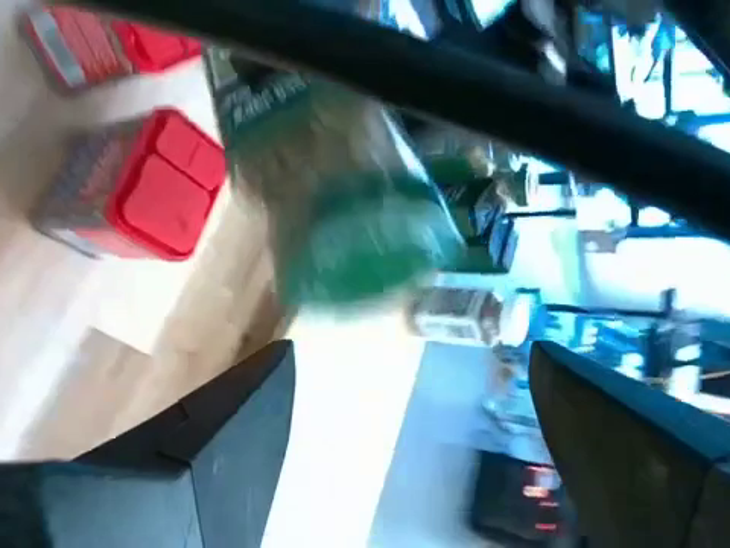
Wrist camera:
Input: Estimate the true distance between pixel [274, 460] and pixel [513, 516]. In meters, please. Leave out the unit.
Output: 3.23
Input: Which one's nearer, pixel [61, 187] or pixel [397, 515]?
Output: pixel [61, 187]
Input: What's the range from the camera to pixel [453, 433] (meters)? Leave out the unit.
Output: 2.83
Input: How far does the camera sit from pixel [513, 516] (meters)? Leave out the unit.
Output: 2.86
Input: Which is further into the scene, pixel [274, 460] or pixel [616, 288]?
Output: pixel [616, 288]
Input: What's the distance from my viewpoint to pixel [198, 487] (meters)? Leave out the unit.
Output: 0.06
